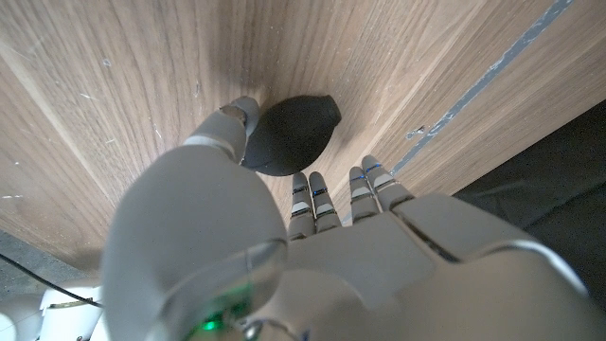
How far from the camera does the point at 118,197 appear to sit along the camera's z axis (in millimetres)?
225

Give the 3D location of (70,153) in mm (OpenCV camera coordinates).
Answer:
(-184, -16, 170)

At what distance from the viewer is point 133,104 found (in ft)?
0.491

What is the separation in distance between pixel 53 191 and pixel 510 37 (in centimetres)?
42.7

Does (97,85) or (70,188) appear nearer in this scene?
(97,85)

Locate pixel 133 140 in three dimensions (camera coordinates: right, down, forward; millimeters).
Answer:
(-136, -27, 173)

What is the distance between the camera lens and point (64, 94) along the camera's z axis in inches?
5.29

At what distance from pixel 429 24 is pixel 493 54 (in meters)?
0.087

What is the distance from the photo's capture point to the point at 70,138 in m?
0.159

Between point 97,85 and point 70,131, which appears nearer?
point 97,85

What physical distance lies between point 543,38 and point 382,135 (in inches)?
5.88

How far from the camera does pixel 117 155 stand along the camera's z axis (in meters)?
0.182

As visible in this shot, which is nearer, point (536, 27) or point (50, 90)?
point (50, 90)

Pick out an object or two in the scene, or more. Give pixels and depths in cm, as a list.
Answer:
- black rubber air blower (290, 134): 16.0 cm

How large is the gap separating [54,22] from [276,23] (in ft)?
0.373

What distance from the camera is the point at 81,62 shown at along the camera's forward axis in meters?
0.123

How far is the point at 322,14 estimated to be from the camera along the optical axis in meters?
0.132

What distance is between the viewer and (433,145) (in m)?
0.289
